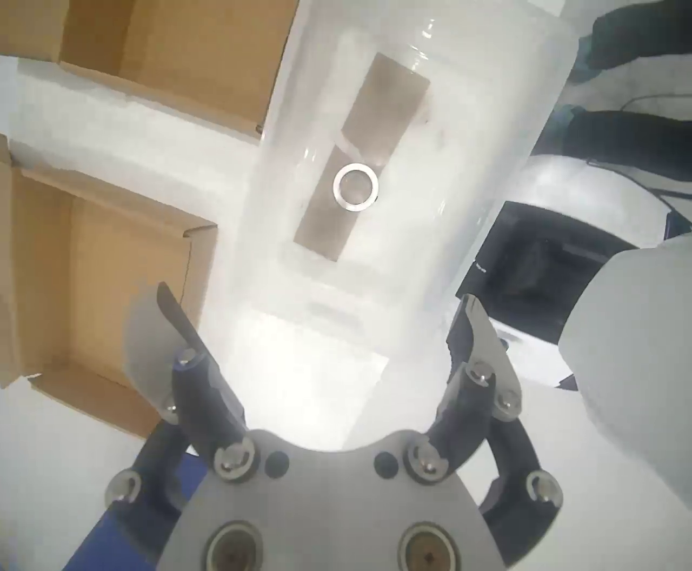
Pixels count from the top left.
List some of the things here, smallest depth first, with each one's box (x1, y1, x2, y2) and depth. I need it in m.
black and white device: [107, 284, 563, 571]; 0.055 m
brown cardboard strip: [60, 62, 260, 139]; 0.216 m
open cardboard box: [0, 0, 298, 137]; 0.259 m
brown cardboard strip: [294, 53, 430, 261]; 0.264 m
brown cardboard strip: [22, 167, 215, 237]; 0.267 m
translucent plastic bin: [236, 0, 577, 355]; 0.278 m
white ring: [332, 163, 379, 213]; 0.279 m
open cardboard box: [0, 136, 217, 437]; 0.343 m
brown cardboard strip: [31, 364, 161, 438]; 0.375 m
black and white device: [457, 156, 689, 387]; 0.606 m
blue object: [568, 35, 602, 85]; 0.716 m

